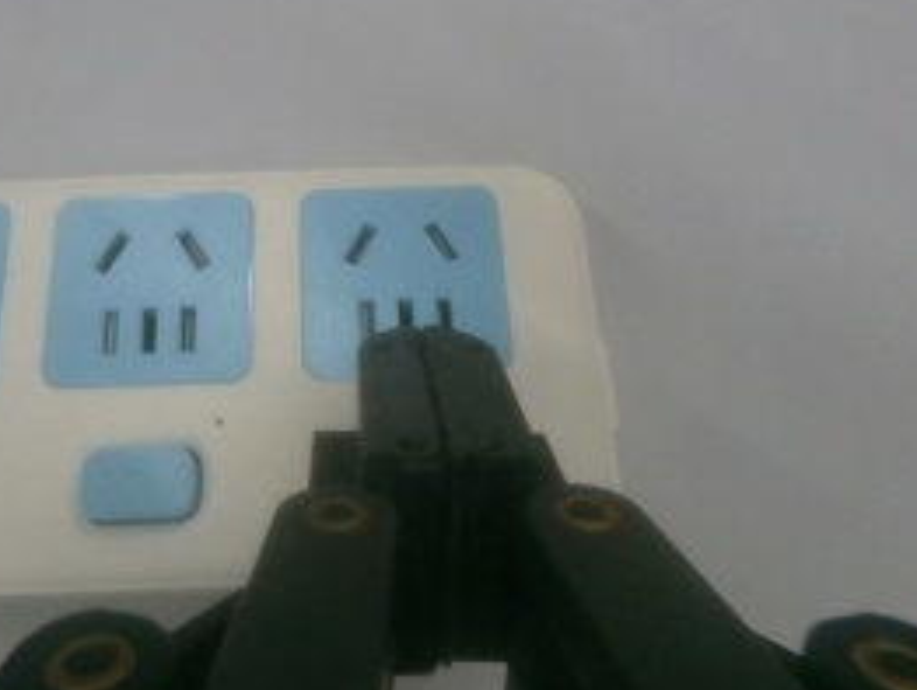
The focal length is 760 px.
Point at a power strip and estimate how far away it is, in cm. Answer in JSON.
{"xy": [99, 376], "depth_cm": 12.3}
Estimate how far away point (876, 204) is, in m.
0.17
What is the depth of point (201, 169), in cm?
16.9
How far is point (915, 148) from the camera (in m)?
0.17
